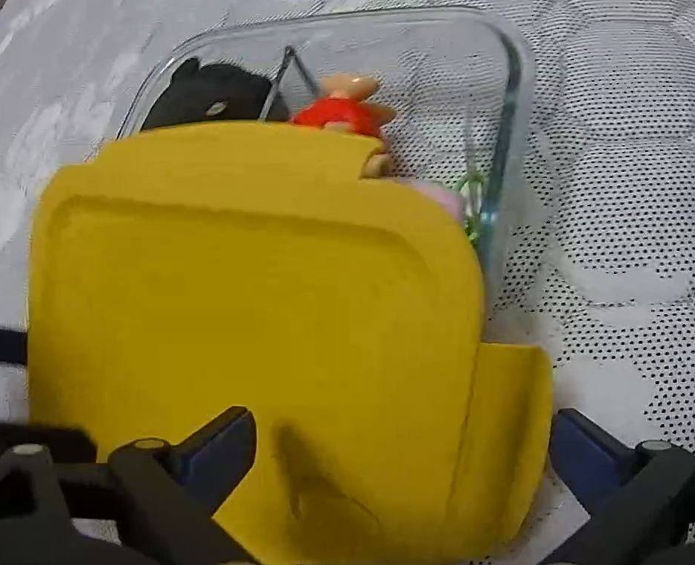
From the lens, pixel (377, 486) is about 136 millimetres away.
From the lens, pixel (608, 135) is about 210 millimetres away.
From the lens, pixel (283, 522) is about 149 millimetres away.
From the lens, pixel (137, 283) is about 178 millimetres away.
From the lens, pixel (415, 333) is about 131 millimetres away.
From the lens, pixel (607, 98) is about 216 millimetres away.
